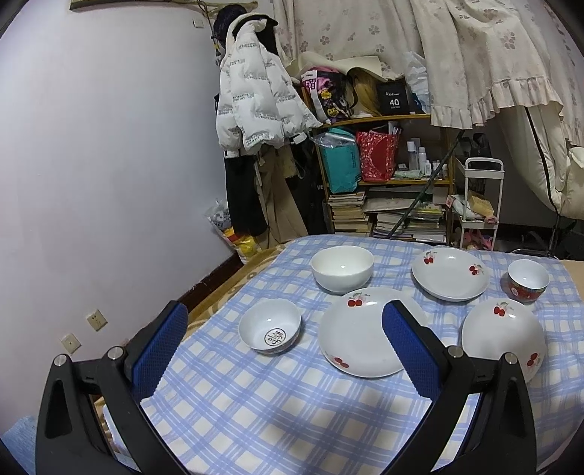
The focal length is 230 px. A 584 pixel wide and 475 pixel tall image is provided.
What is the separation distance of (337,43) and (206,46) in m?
0.857

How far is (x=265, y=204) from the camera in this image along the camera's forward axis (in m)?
1.261

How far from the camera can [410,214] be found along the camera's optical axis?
1.100 metres

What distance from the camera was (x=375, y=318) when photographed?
389 millimetres

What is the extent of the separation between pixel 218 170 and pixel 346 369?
1286mm

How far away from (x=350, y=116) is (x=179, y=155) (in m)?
0.927

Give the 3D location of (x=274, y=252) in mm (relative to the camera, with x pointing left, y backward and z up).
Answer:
(54, -737, -49)

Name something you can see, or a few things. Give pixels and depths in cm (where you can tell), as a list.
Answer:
- cloth (273, 411): 27.4 cm
- plain white bowl (342, 267): 52.8 cm
- cluttered bookshelf (385, 178): 107.2 cm
- pale wall (100, 178): 77.4 cm
- red-banded bowl (527, 280)

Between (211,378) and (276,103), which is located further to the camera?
(276,103)

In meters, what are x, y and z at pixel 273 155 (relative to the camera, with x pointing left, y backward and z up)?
(0.096, -1.180, 0.438)

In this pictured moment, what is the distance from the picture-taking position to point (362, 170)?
3.648 feet

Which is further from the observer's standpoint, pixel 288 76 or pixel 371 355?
pixel 288 76

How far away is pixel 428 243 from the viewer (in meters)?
1.101

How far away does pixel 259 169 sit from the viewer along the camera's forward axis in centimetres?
114.9

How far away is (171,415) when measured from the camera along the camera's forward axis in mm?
266

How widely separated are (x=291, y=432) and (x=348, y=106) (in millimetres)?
1253

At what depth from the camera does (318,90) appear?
37.51 inches

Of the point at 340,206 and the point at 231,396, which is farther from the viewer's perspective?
the point at 340,206
